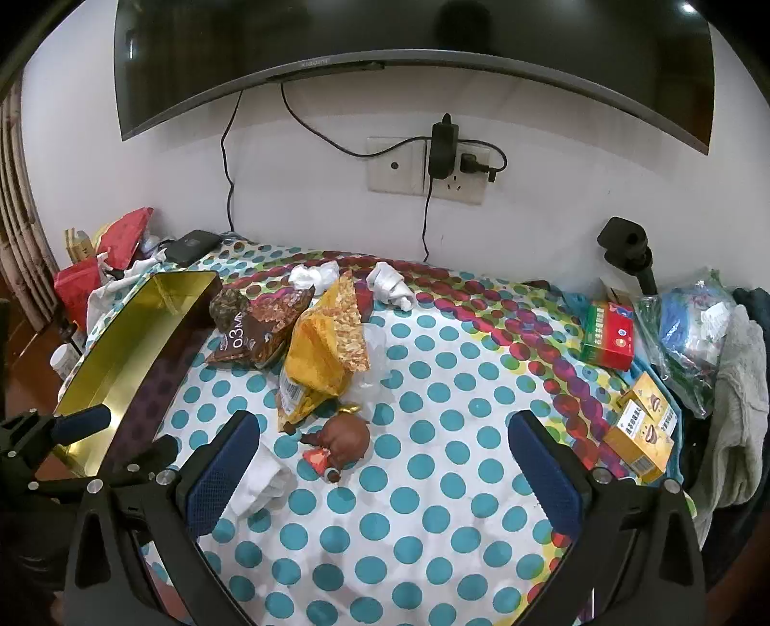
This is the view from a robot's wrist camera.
in this photo, which way does the white cloth seen at x=389, y=285 have to slide to end up at the red-green box seen at x=608, y=342: right or left?
Options: left | right
right
The brown doll figurine seen at x=343, y=436 is the target. Which way does the red-green box seen at x=608, y=342 have to move in the image to reach it, right or left?
Options: left | right
left
Does the white cloth seen at x=389, y=285 come in narrower than 7 cm?
Options: Yes | No
Yes
I need the image direction: is the white cloth seen at x=389, y=285 up or down from the brown doll figurine seen at x=343, y=436 in this shot?
Options: up | down
up
